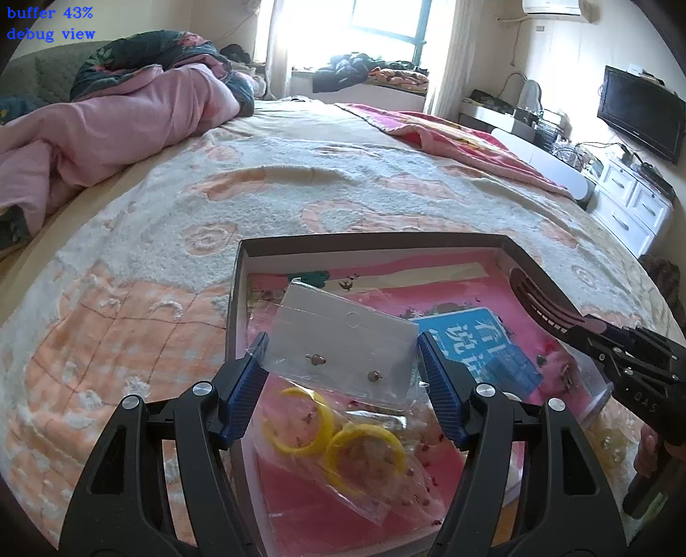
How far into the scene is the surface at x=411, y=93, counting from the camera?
Approx. 87 inches.
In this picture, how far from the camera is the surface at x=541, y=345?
Approx. 8 inches.
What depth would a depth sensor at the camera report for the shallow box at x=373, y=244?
Approx. 10 inches.
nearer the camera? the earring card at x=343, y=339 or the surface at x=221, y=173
The earring card at x=343, y=339.
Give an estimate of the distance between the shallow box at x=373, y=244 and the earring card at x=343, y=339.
Approx. 6 inches.
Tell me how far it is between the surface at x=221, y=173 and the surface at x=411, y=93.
Approx. 105 inches.
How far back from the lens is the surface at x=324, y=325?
Approx. 4 inches.
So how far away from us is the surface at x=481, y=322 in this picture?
Approx. 8 inches.
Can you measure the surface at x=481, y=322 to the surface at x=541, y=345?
Approx. 3 inches.
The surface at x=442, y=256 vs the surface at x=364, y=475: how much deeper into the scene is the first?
Approx. 7 inches.
